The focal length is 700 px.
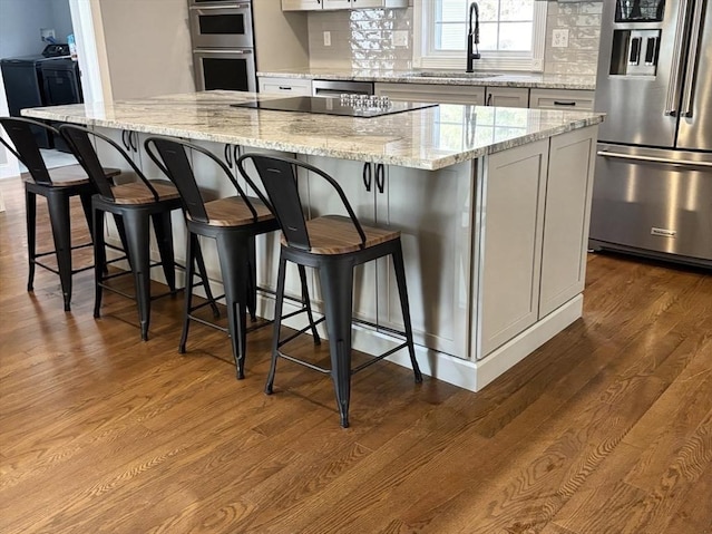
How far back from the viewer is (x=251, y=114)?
10.6 feet

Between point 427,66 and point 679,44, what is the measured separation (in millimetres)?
2125

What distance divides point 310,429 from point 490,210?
3.18 feet

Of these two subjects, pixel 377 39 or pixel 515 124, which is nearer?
pixel 515 124

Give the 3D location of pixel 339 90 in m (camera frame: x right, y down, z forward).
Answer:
(-0.12, -1.25, 5.00)

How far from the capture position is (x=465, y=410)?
97.0 inches

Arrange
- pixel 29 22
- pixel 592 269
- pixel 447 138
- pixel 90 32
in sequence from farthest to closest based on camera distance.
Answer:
pixel 29 22
pixel 90 32
pixel 592 269
pixel 447 138

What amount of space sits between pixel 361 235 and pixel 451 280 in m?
0.41

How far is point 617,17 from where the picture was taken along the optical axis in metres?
3.65

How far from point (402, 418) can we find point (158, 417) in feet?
2.80

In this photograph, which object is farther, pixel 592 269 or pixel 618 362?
pixel 592 269

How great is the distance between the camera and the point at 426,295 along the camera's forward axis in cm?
263

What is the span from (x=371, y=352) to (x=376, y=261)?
404mm

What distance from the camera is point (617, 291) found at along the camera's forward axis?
11.6 feet

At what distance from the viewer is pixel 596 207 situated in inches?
159

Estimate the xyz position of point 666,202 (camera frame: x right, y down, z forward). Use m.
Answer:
(1.67, -0.35, 3.77)

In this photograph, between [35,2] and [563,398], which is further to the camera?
[35,2]

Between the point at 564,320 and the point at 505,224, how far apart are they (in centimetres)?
78

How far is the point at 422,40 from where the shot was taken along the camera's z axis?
5238mm

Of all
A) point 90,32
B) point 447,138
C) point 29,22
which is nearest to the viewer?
point 447,138

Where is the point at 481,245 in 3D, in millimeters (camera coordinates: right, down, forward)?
(437, -73, 2441)

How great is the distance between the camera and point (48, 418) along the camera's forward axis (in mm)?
2477

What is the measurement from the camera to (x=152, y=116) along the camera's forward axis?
10.7ft
